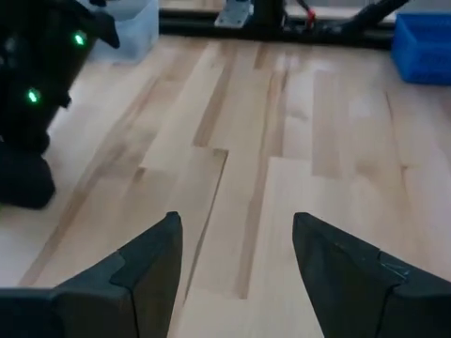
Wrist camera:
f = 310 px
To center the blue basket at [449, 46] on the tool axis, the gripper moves 279 mm right and 74 mm up.
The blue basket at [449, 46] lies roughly 418 mm from the fingertips.
